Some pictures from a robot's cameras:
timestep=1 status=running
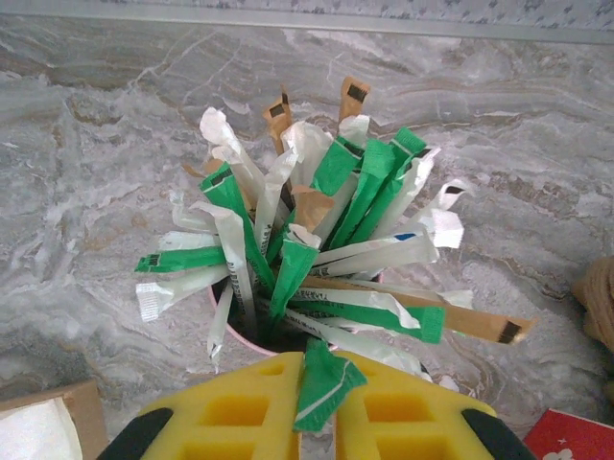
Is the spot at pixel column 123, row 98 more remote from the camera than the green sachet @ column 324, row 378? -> yes
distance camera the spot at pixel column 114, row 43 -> Looks like 394 millimetres.
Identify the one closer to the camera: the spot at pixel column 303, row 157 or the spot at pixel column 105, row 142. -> The spot at pixel column 303, row 157 is the nearer one.
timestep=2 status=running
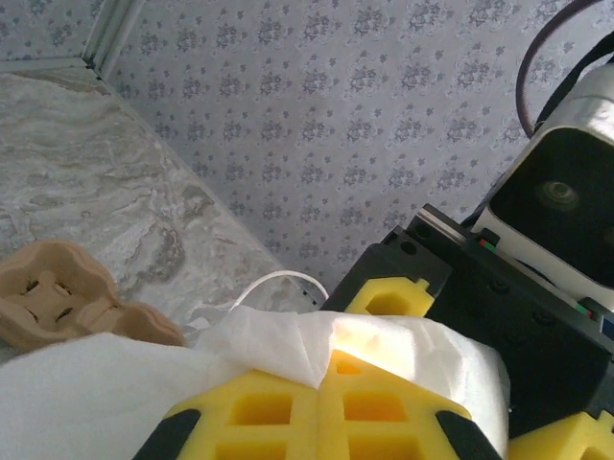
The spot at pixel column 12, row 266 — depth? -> Maybe 378 millimetres.
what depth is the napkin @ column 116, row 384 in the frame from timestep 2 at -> The napkin @ column 116, row 384 in the frame from timestep 2 sits about 98 millimetres away.
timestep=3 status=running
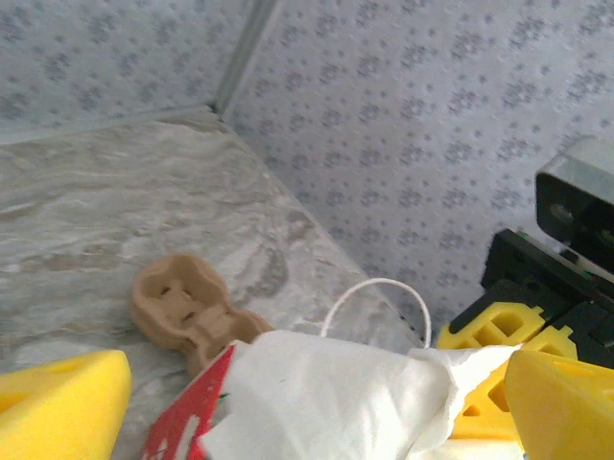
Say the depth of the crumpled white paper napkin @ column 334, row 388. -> Its depth is about 153 millimetres.
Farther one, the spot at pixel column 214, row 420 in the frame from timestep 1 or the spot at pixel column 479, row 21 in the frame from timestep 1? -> It would be the spot at pixel column 479, row 21 in the frame from timestep 1.
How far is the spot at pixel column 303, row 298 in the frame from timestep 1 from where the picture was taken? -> Estimated at 204 millimetres.
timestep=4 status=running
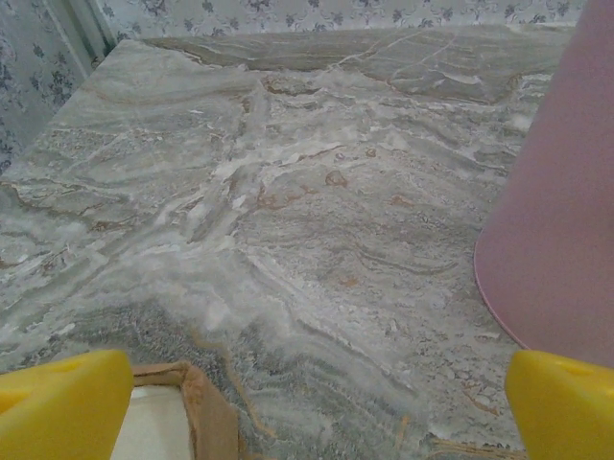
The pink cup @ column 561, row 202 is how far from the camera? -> 118 millimetres, roughly.
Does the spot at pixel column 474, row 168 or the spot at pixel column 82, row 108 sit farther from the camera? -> Farther: the spot at pixel column 82, row 108
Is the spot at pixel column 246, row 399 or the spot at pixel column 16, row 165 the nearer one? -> That's the spot at pixel column 246, row 399.
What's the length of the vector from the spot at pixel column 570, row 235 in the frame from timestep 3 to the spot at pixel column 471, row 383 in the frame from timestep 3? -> approx 74 millimetres
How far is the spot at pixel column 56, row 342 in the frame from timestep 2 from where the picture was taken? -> Roughly 373 millimetres from the viewpoint.
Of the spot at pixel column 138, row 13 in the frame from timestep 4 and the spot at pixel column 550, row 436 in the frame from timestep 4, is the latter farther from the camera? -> no
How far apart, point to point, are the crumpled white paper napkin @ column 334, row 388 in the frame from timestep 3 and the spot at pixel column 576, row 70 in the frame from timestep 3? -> Close to 619 millimetres.
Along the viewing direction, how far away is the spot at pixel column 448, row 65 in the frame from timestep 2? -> The camera is 591 millimetres from the spot at pixel column 448, row 65 in the frame from timestep 2.
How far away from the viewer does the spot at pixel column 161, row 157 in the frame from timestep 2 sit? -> The camera is 728 millimetres from the spot at pixel column 161, row 157 in the frame from timestep 2.
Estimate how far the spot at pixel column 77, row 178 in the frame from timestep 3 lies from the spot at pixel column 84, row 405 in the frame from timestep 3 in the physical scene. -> That's roughly 604 millimetres.
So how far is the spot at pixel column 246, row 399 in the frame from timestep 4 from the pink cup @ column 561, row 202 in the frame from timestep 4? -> Looks like 137 millimetres.
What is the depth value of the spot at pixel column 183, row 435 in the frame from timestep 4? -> It's about 97 millimetres away.
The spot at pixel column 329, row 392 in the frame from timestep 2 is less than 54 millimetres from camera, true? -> no
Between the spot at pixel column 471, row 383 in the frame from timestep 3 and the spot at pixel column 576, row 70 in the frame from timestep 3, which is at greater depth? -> The spot at pixel column 576, row 70 in the frame from timestep 3 is farther.
